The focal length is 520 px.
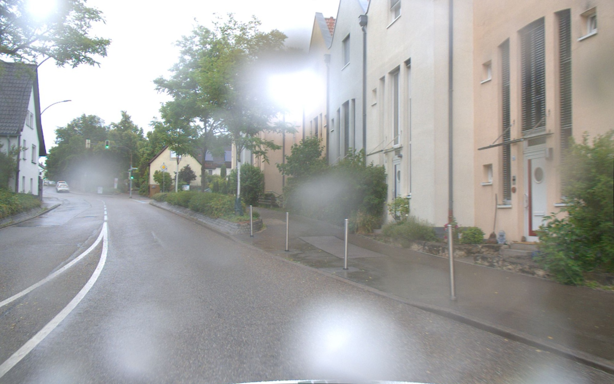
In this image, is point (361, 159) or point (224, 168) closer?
point (361, 159)

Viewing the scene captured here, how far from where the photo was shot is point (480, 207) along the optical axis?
14.1 meters

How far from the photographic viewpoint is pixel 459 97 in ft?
46.9

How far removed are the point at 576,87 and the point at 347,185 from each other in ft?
26.9

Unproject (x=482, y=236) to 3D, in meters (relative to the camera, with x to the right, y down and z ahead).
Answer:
(4.15, 1.10, 12.57)

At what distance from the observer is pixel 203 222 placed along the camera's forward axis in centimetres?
2129

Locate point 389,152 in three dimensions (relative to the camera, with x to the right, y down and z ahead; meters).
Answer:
(2.59, -1.15, 17.34)

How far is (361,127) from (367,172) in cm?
346

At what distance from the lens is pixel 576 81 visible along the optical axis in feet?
35.1

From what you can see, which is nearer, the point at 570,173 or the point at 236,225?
the point at 570,173

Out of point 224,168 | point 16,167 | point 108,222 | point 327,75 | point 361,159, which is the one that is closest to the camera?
point 361,159

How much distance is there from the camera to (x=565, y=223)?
338 inches

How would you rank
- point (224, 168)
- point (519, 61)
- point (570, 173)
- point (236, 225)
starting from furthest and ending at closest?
point (224, 168) > point (236, 225) > point (519, 61) > point (570, 173)

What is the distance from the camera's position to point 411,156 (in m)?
16.0

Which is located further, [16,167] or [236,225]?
[16,167]

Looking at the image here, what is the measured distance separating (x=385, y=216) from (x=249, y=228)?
456 cm

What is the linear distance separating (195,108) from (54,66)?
301 inches

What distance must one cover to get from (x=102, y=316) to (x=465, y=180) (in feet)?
34.3

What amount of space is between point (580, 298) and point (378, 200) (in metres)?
8.98

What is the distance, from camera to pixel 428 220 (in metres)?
14.3

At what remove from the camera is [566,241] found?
8402 millimetres

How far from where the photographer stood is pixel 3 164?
3228 cm

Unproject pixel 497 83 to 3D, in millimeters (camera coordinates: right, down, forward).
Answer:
(4801, -2610, 13381)
